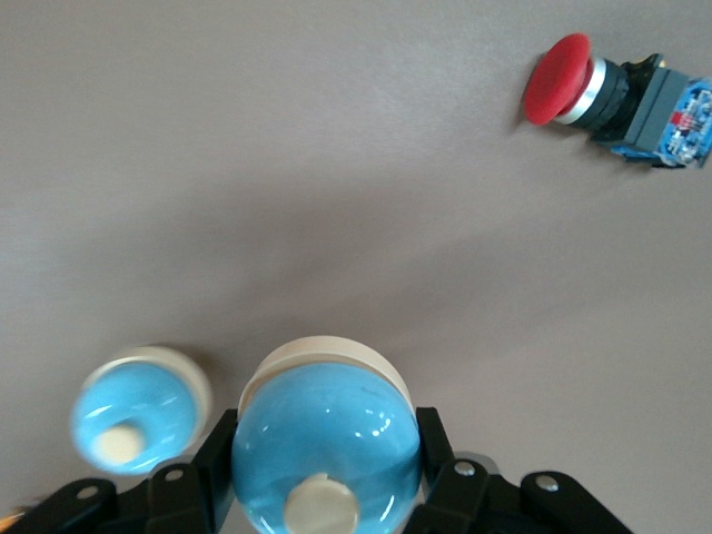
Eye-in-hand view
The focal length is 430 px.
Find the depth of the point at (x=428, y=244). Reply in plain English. It's 220 millimetres away.
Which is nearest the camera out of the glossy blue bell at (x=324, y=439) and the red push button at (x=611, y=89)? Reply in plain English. The glossy blue bell, by the look of it.
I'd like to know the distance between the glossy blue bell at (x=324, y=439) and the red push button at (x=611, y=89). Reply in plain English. Looks like 172 millimetres.
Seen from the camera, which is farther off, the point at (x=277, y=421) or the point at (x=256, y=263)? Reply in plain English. the point at (x=256, y=263)
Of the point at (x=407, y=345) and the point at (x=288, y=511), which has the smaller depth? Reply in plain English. It's the point at (x=288, y=511).
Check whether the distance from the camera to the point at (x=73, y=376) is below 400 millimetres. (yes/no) Yes.
